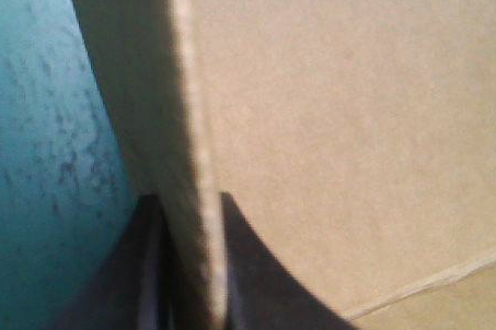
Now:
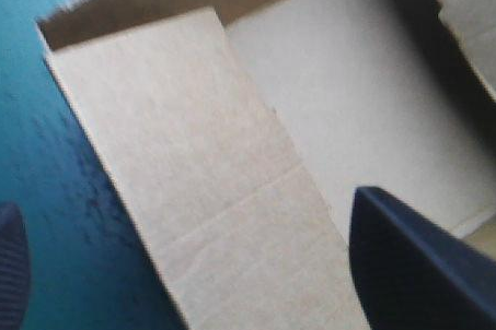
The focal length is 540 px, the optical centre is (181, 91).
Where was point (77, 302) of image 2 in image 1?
[34, 283]
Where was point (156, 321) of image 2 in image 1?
hidden
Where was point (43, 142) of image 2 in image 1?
[14, 87]
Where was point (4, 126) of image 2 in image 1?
out of view
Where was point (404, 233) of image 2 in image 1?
on the gripper
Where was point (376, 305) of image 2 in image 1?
on the gripper
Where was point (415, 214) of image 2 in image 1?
on the gripper
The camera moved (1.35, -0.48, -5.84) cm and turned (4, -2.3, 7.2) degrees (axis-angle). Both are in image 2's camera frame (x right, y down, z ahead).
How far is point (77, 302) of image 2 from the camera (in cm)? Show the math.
Match in image 1: (34, 283)
Lens distortion: small
Corrected for the turn = (34, 283) rotated by (-4, 2.3, -7.2) degrees = (81, 341)
Disparity in y = 341 - 302 = 39 px
Pixels from centre = 341 - 91 = 250 px
Depth = (focal length · move down - pixels from centre · move ahead) / disparity = (540 · (-0.48) - 250 · (-5.84)) / 39 = (-259.2 - (-1460)) / 39 = 1200.8 / 39 = 30.8 cm
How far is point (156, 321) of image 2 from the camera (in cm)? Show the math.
Match in image 1: hidden, so can't triangulate
Depth ≈ 30.8 cm
